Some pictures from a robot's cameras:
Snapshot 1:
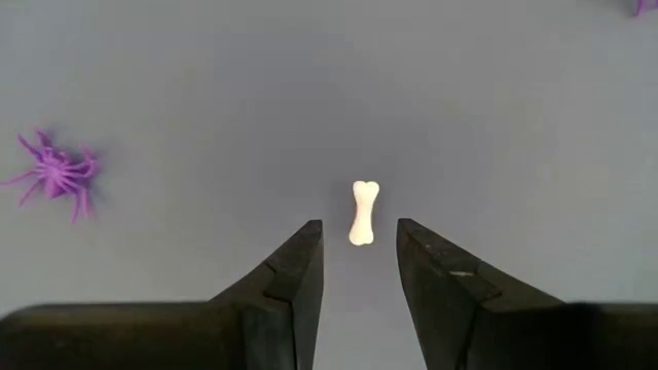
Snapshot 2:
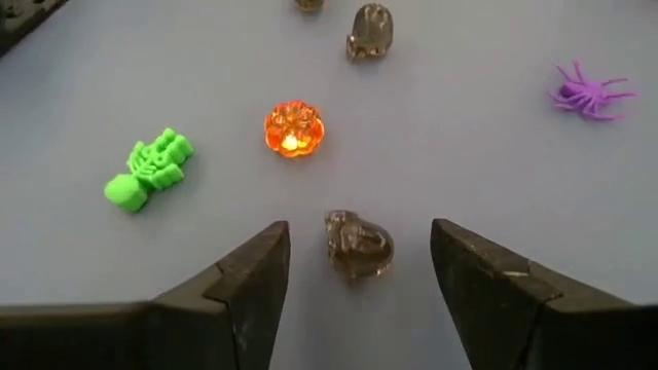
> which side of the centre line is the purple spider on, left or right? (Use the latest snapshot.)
Right
